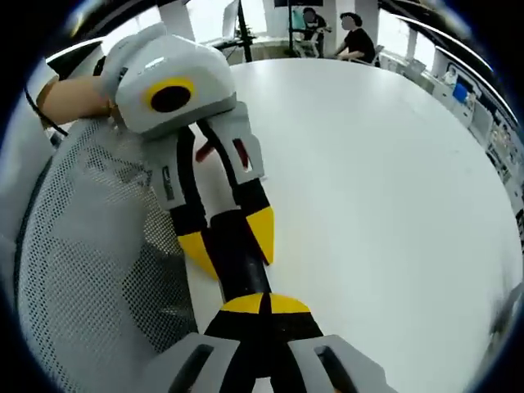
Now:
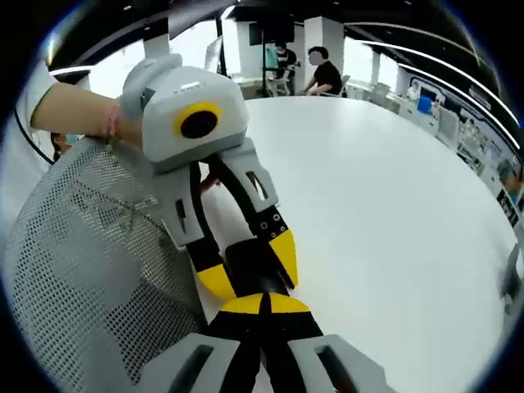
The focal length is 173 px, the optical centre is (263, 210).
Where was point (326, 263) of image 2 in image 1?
[319, 244]
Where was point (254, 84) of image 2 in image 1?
[280, 44]
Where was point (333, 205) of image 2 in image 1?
[341, 180]
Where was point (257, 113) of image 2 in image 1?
[278, 72]
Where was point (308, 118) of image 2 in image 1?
[331, 82]
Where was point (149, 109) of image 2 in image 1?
[118, 94]
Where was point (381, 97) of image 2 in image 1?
[415, 74]
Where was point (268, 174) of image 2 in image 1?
[257, 143]
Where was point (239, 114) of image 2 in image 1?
[215, 82]
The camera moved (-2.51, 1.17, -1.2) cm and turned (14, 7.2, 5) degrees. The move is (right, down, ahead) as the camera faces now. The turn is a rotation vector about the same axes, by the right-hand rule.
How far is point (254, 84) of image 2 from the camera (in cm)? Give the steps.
In image 1: (280, 44)
Lens distortion: too large to triangulate
Estimated depth ≈ 161.6 cm
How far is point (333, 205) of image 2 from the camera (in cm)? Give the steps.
In image 1: (341, 180)
Lens distortion: too large to triangulate
Estimated depth ≈ 21.1 cm
